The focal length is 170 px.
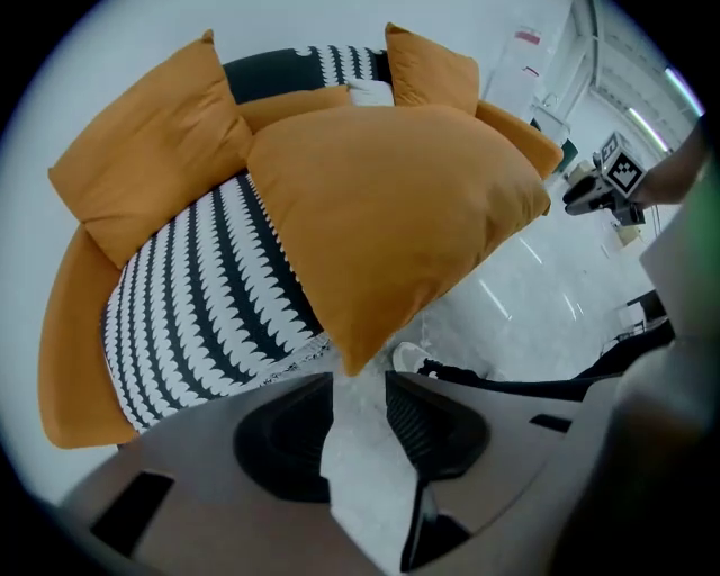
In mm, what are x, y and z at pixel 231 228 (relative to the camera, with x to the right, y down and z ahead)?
(-211, -101, 241)

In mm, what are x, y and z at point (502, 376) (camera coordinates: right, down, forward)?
(585, 353, 513)

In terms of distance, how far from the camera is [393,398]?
89mm

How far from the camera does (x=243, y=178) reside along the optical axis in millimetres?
303

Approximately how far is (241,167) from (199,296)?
31.6 centimetres

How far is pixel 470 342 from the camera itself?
0.565 metres

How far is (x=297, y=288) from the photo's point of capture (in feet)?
0.700

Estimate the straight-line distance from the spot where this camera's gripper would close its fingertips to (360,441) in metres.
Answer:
0.493

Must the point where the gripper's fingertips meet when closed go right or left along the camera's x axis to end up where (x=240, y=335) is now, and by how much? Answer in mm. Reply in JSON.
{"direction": "left", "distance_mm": 159}

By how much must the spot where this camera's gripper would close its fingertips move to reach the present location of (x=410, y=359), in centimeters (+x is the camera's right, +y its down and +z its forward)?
(16.2, 17.2, 39.3)

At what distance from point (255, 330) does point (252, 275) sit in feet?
0.248

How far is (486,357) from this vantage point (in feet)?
1.793

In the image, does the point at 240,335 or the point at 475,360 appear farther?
the point at 475,360

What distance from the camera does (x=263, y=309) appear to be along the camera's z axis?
0.666 feet

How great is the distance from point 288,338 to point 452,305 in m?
0.619

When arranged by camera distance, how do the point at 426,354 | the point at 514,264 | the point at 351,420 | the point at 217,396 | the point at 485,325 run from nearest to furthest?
1. the point at 217,396
2. the point at 351,420
3. the point at 426,354
4. the point at 485,325
5. the point at 514,264

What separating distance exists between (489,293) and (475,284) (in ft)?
0.290

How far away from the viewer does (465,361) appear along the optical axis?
0.537m

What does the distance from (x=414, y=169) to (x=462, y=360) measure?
2.108 feet

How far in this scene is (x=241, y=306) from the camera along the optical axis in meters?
0.201

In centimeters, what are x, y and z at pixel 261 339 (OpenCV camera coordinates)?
(-12.2, 6.5, 19.7)

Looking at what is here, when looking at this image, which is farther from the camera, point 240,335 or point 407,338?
point 407,338

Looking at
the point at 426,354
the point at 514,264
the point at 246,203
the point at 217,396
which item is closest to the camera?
the point at 217,396

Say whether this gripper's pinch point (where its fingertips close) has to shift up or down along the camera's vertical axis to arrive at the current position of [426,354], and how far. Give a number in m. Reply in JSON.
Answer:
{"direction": "down", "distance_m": 0.168}

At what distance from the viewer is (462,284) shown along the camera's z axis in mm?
652

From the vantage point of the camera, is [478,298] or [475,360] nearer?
[475,360]

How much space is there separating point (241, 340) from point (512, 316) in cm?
97.4
